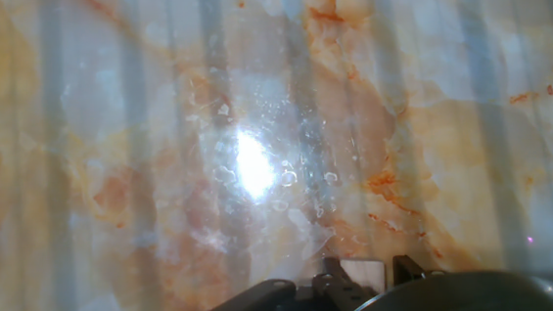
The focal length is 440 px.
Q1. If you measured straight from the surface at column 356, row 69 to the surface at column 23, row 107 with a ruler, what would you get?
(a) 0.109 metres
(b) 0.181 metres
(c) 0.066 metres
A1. (b) 0.181 metres

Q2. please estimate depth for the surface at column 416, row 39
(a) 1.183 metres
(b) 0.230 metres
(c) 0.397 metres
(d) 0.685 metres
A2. (b) 0.230 metres

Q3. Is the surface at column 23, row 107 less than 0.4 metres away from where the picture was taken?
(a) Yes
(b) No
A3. (a) Yes

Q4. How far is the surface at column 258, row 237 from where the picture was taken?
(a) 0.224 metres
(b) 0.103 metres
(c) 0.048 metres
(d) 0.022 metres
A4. (a) 0.224 metres

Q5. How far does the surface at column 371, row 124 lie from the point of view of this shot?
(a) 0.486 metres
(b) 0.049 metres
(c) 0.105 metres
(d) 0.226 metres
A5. (d) 0.226 metres

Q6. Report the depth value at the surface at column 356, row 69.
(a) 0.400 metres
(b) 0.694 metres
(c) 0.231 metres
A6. (c) 0.231 metres

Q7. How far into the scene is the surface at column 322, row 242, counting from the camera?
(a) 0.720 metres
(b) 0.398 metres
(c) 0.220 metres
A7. (c) 0.220 metres

